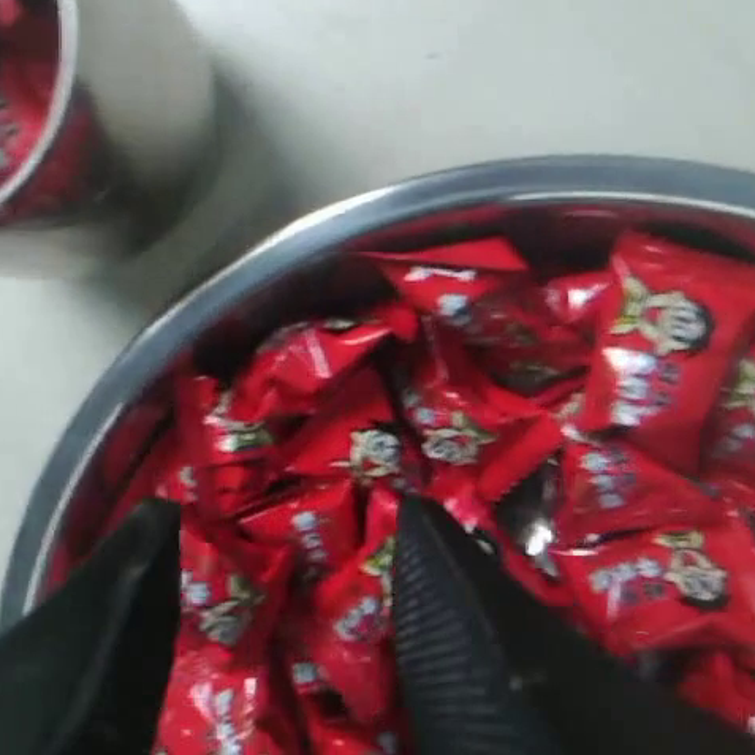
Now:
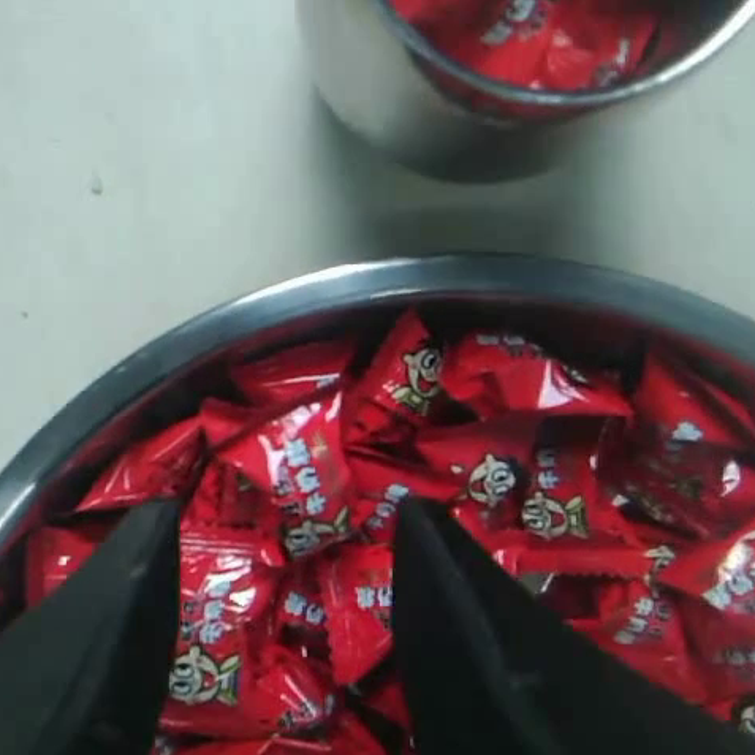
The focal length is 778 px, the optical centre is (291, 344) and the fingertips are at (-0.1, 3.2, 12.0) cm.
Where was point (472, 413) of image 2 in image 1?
[299, 414]
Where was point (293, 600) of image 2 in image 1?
[299, 670]
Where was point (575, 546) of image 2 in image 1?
[501, 451]
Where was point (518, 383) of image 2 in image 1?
[296, 369]
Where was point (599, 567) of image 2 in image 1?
[532, 455]
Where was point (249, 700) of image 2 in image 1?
out of view
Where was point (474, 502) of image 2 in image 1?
[378, 479]
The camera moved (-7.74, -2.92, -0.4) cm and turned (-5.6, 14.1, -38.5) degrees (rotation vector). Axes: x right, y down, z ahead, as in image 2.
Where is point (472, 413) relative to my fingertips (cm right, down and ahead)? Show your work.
Same point in image 1: (299, 414)
Lens distortion: small
Without the rotation = (299, 414) rotated by (5.6, -14.1, 38.5) degrees = (97, 270)
Disparity in x = 97 - 472 = -375 px
Pixels from centre = 97 - 291 = -194 px
Depth = (focal length · move right - pixels from centre · move ahead) / disparity = (778 · (-7.74) - (-194) · (-0.4)) / (-375) = (-6021.72 - 77.6) / (-375) = -6099.32 / (-375) = 16.3 cm
Right of the camera = (x - centre x) · depth / focal length = (472 - 291) · 16.3 / 778 = 3.8 cm
Down from the camera = (y - centre y) · depth / focal length = (413 - 344) · 16.3 / 778 = 1.4 cm
Offset = (right, down, depth) - fingertips = (3.8, 1.4, 16.3) - (-0.1, 3.2, 12.0) = (3.9, -1.8, 4.3) cm
Between the fingers? no
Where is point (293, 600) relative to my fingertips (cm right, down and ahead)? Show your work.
Same point in image 1: (299, 670)
Lens distortion: small
Without the rotation = (299, 670) rotated by (5.6, -14.1, 38.5) degrees = (-68, 475)
Disparity in x = -68 - 293 = -361 px
Pixels from centre = -68 - 291 = -359 px
Depth = (focal length · move right - pixels from centre · move ahead) / disparity = (778 · (-7.74) - (-359) · (-0.4)) / (-361) = (-6021.72 - 143.6) / (-361) = -6165.32 / (-361) = 17.1 cm
Right of the camera = (x - centre x) · depth / focal length = (293 - 291) · 17.1 / 778 = 0.0 cm
Down from the camera = (y - centre y) · depth / focal length = (600 - 344) · 17.1 / 778 = 5.6 cm
Offset = (right, down, depth) - fingertips = (0.0, 5.6, 17.1) - (-0.1, 3.2, 12.0) = (0.1, 2.4, 5.1) cm
Between the fingers? no
